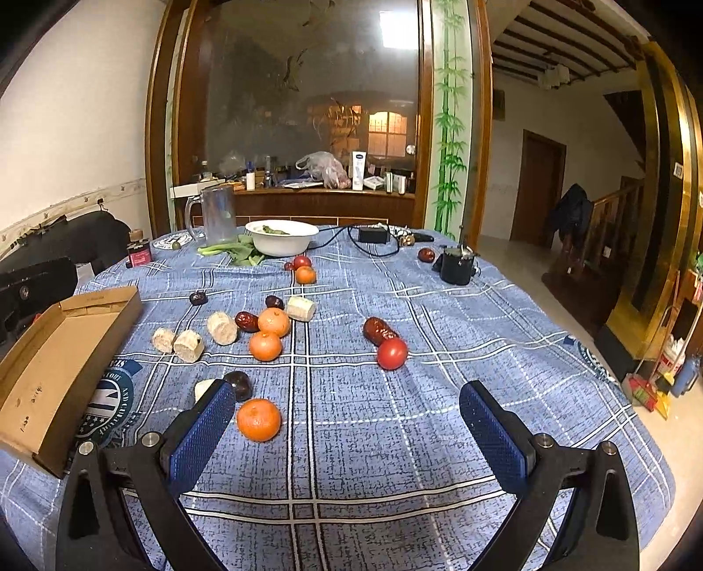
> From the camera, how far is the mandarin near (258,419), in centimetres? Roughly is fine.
18 cm
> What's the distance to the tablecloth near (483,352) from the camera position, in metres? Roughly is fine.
0.28 m
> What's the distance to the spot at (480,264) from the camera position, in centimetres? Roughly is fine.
49 cm
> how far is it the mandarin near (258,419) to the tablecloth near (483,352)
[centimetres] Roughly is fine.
24 cm
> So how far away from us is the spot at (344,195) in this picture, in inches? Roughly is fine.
40 in
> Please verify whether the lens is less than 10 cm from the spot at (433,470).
no
